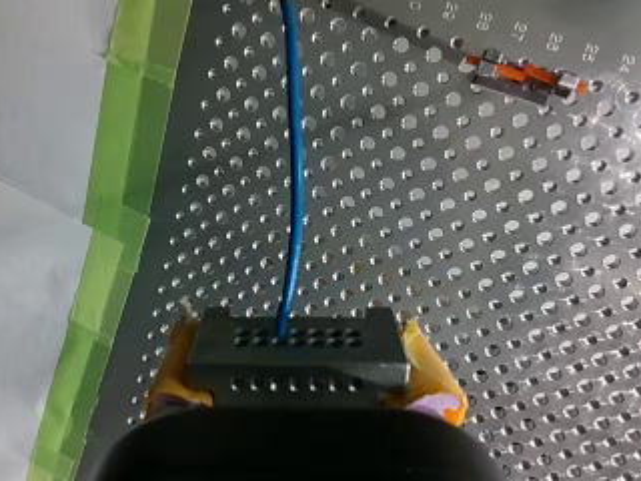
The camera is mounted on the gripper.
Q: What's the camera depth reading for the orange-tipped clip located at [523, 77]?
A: 0.354 m
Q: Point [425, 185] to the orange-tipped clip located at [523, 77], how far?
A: 0.082 m
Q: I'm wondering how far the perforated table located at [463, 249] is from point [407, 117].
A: 0.091 m
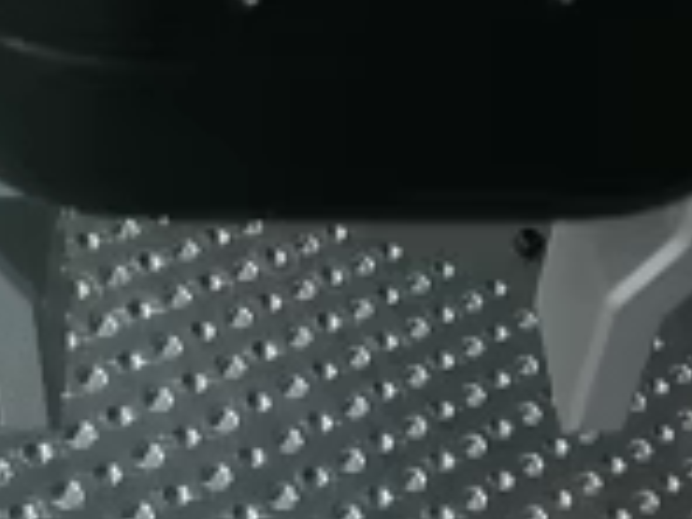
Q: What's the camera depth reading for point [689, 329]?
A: 0.520 m
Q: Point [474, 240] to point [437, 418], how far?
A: 0.083 m
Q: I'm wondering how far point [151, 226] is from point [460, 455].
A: 0.119 m
